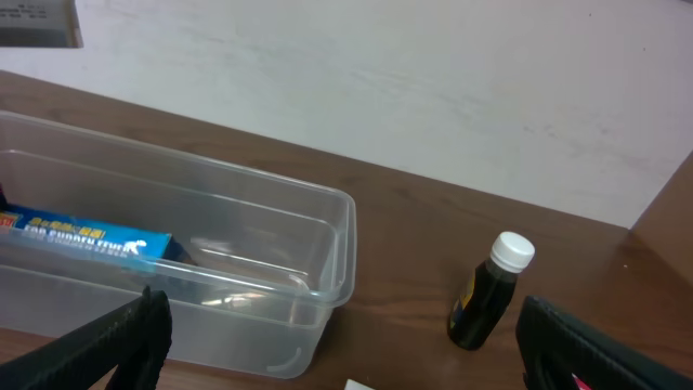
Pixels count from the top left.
The white cap located at (513, 248): nearer than 0.5 metres to the end effector's fingertips?
=> Yes
What lateral correction lines the TCP up with the dark bottle located at (480, 307) (meters)? Just the number. Use signs: + is right.
=> 0.116
how far forward along the gripper's axis is the dark bottle located at (480, 307) relative to the finger tips
In meters, please. Just the number.
=> 0.160
